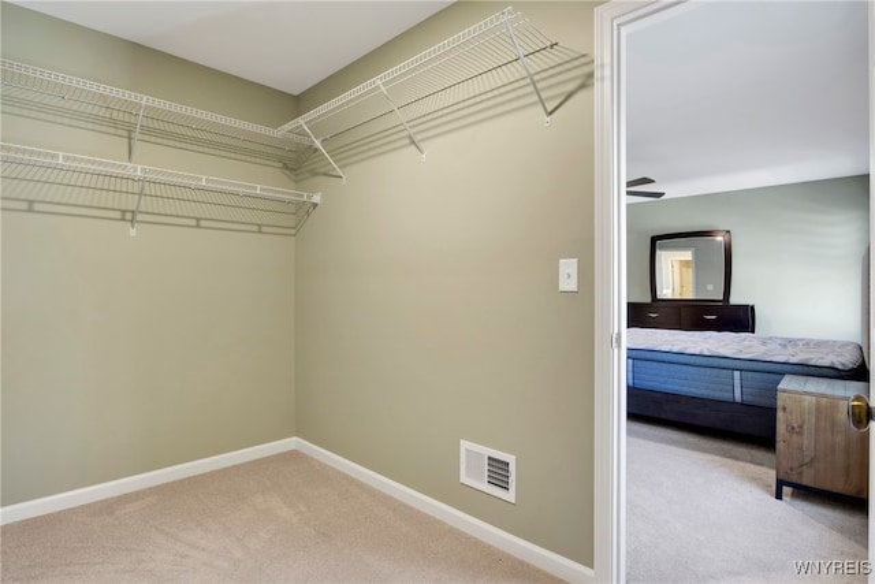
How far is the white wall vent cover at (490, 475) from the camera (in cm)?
200.1
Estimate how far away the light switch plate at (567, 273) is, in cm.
173.4
